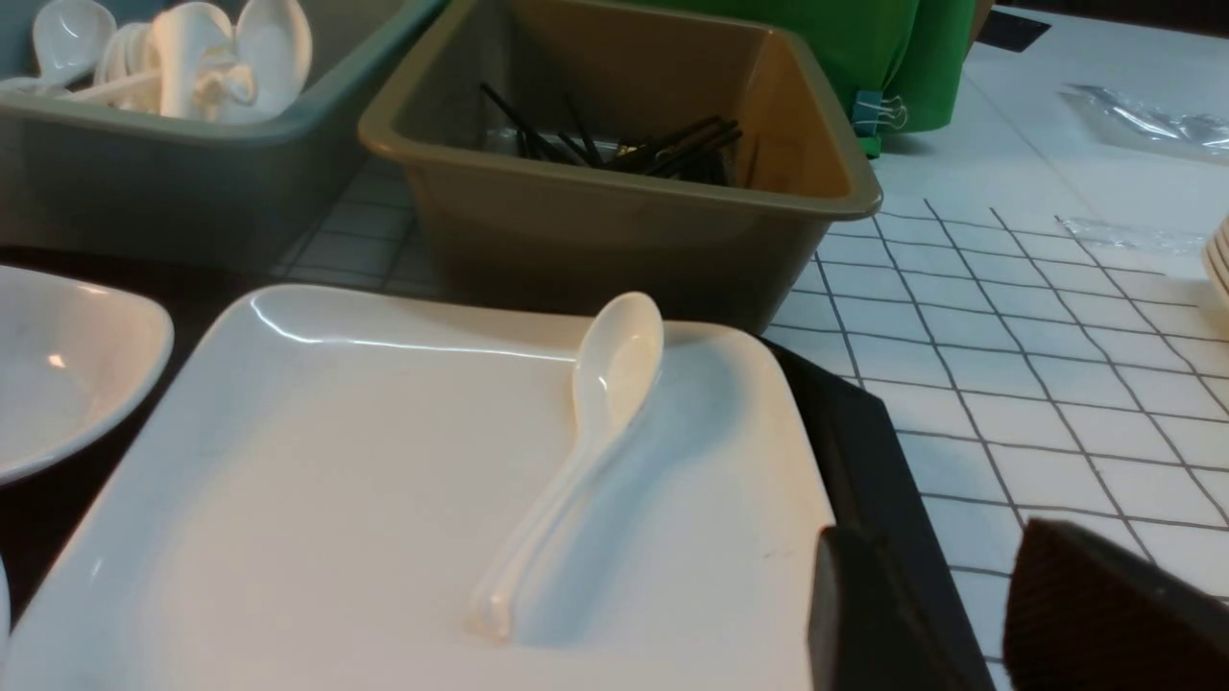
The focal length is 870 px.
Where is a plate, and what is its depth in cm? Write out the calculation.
Position in the image: (384, 461)
Endpoints: (104, 488), (825, 488)
Size in the image = 825 − 104 = 721 px
Actual size ≈ 24.4 cm
Distance = focal length × actual size / size in the image = 870 × 24.4 / 721 = 29.4 cm
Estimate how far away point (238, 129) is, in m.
0.353
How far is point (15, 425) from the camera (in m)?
0.312
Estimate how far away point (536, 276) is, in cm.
41.5
